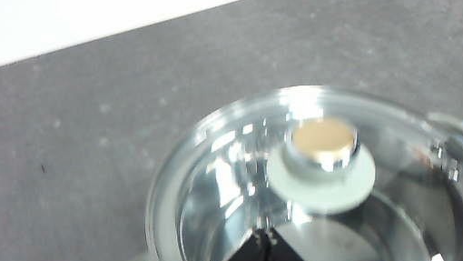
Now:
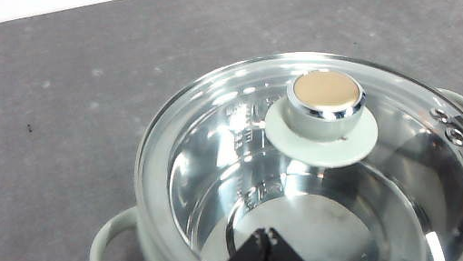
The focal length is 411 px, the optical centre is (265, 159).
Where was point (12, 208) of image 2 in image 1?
[30, 250]
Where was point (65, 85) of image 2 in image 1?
[75, 122]
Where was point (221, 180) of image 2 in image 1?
[228, 214]
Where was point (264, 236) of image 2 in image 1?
on the gripper
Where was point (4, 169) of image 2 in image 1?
[20, 211]
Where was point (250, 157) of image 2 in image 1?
[254, 188]
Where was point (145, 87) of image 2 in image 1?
[151, 120]
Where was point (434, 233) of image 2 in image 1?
[440, 257]
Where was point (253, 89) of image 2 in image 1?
[253, 126]
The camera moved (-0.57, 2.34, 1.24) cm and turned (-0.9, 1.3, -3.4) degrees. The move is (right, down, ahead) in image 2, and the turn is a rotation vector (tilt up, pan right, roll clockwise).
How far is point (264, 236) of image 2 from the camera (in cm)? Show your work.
Same point in image 1: it moves with the camera, so can't triangulate
Depth ≈ 12.3 cm
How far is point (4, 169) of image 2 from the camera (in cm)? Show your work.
Same point in image 1: (20, 211)
Lens distortion: small
Without the rotation = (20, 211) rotated by (0.9, -1.3, 3.4) degrees = (5, 190)
Parallax in y = 190 - 169 = 21 px
Pixels from centre = 190 - 159 = 31 px
Depth = (focal length × move down - pixels from centre × move ahead) / parallax = (411 × 2.34 - 31 × 1.24) / 21 = (961.74 - 38.44) / 21 = 923.3 / 21 = 44.0 cm
